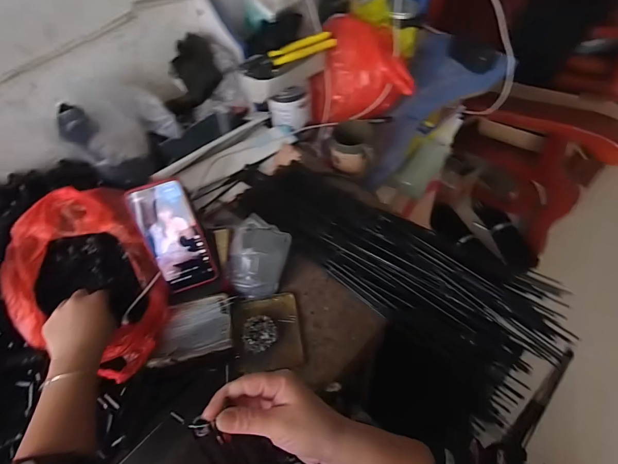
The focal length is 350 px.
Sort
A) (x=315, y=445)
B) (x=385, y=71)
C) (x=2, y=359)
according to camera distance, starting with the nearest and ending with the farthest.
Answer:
(x=315, y=445) → (x=2, y=359) → (x=385, y=71)

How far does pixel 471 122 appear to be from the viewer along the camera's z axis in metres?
1.40

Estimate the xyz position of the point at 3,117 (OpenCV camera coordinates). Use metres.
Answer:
(-0.531, -0.200, 0.605)

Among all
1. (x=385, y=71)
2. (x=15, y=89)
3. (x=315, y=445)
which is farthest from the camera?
(x=385, y=71)

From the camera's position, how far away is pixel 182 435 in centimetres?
47.1

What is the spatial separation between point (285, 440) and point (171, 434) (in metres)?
0.26

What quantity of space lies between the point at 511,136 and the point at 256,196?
1121 millimetres

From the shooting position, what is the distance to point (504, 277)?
1320 mm

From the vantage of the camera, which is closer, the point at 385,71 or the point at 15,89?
the point at 15,89

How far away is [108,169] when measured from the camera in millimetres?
647

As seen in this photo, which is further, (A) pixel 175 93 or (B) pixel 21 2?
(A) pixel 175 93

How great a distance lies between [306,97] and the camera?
2.530 feet

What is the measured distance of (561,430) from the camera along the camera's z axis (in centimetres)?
108.4

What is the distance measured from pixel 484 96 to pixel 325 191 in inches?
26.44

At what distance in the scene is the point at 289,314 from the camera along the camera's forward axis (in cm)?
54.8

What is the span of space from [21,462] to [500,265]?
1.43 metres

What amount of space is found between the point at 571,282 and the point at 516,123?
1.971 feet

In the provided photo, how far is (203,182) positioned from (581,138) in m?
1.21

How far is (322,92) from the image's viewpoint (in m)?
0.80

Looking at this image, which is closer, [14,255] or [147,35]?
[14,255]

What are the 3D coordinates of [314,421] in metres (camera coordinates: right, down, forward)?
(0.005, 0.166, 0.304)

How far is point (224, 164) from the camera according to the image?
0.71 meters

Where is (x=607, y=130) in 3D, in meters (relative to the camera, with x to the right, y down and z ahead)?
(0.919, -0.313, 1.068)
